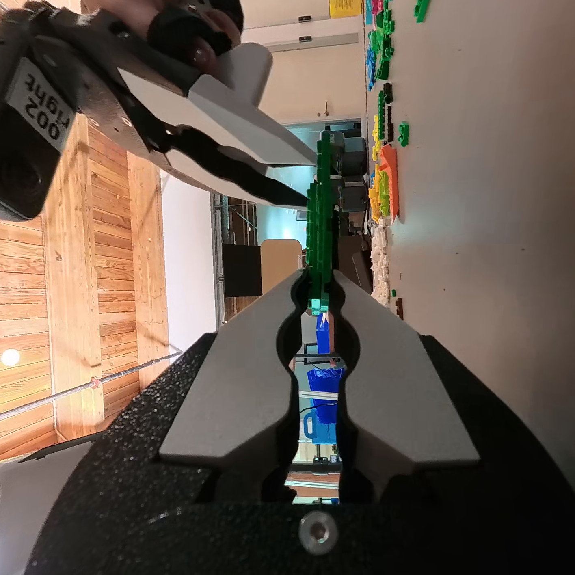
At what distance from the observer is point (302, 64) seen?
423.1cm

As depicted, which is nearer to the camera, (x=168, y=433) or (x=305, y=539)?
(x=305, y=539)

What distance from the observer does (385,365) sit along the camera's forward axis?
8.2 cm

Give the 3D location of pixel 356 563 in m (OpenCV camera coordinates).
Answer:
(0.010, 0.039, 0.043)

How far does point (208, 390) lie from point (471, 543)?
0.191 feet

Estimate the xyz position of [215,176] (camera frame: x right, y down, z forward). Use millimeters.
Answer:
(-43, -67, 209)

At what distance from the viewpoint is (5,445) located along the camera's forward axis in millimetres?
2687

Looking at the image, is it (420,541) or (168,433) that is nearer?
(420,541)

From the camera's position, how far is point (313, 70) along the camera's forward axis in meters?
4.208

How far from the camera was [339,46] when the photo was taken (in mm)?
4173

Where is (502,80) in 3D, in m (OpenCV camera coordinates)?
(0.066, -0.063, 0.098)

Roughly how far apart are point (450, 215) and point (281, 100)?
4.705 m

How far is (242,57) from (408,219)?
151 millimetres

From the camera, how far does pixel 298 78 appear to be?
4.234 meters

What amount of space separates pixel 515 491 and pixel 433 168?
16.2cm

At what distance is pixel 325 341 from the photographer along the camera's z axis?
2.202 meters

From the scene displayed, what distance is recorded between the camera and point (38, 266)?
10.208ft

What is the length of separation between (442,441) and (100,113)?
0.807 ft

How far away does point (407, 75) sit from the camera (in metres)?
0.239

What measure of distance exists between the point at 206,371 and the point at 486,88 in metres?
0.127
